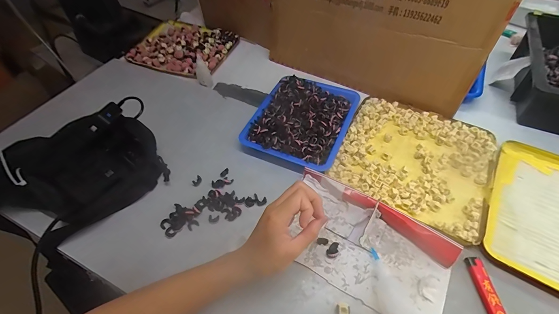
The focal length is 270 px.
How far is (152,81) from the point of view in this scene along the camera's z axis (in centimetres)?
61.9

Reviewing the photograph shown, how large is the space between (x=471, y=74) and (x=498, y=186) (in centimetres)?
19.9

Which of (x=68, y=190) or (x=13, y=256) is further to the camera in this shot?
(x=13, y=256)

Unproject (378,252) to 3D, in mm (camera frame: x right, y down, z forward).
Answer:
(136, 132, 375)

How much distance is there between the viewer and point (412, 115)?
0.520m

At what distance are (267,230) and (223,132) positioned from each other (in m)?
0.270

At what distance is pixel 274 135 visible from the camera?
18.39 inches

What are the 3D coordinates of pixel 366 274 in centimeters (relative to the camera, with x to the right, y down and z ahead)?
(11.5, 15.6, 35.8)

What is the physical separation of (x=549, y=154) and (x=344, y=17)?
441mm

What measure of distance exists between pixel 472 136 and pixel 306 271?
380mm

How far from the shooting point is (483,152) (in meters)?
0.463

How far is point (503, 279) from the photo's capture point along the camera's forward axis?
34.5 centimetres

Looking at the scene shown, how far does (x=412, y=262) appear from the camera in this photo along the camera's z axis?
36.8 centimetres

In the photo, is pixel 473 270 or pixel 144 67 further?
pixel 144 67

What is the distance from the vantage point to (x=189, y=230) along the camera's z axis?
40.0 centimetres

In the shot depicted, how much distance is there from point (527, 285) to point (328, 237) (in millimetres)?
252

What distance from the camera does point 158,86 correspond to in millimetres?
609

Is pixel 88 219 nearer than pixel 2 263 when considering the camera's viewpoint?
Yes

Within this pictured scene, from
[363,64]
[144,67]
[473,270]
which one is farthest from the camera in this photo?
[144,67]

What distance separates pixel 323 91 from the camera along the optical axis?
56.3 centimetres

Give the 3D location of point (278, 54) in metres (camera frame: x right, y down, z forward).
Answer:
(-0.003, -0.248, 0.655)

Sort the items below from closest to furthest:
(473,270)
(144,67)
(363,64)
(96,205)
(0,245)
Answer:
(473,270)
(96,205)
(363,64)
(144,67)
(0,245)

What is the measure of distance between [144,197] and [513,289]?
0.525 meters
